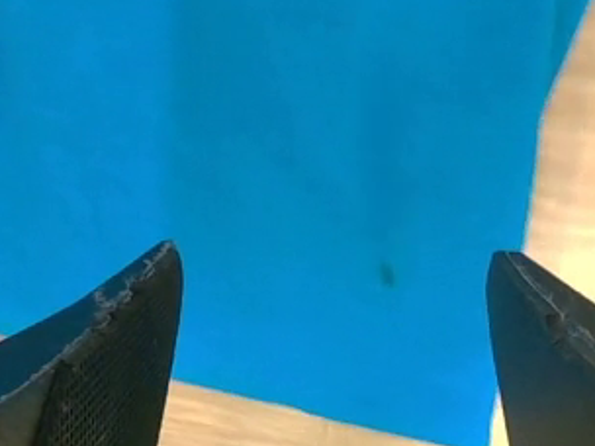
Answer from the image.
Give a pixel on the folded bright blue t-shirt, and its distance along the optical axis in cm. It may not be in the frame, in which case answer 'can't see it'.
(222, 12), 22.2 cm
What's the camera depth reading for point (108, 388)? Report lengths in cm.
10.5 cm, roughly.
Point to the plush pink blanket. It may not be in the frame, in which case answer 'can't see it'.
can't see it
